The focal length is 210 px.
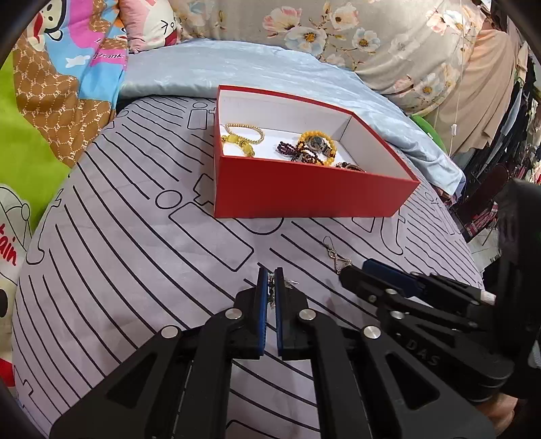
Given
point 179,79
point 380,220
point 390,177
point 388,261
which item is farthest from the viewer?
point 179,79

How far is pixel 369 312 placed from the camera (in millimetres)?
158

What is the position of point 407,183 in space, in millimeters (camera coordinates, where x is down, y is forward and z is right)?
(-40, 194, 153)

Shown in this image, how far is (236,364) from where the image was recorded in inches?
4.38

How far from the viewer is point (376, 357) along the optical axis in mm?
51

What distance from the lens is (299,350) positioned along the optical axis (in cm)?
6.4

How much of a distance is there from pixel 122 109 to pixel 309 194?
1.314ft

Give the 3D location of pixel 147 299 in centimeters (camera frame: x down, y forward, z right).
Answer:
(5.7, 12.0, -8.7)

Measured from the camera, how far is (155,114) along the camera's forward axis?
0.268 m

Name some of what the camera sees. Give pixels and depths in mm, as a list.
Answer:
- pale blue blanket [264,73]: 452 mm
- red box [304,194]: 176 mm

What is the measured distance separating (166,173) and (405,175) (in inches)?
11.17

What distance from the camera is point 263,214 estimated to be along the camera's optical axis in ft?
0.621

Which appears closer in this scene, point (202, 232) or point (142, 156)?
point (202, 232)

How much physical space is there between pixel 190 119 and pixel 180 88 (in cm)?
10.3

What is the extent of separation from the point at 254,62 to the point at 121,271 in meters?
0.684

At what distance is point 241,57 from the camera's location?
1.855ft

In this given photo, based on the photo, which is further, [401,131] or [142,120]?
[401,131]

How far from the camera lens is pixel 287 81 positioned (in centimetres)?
44.2
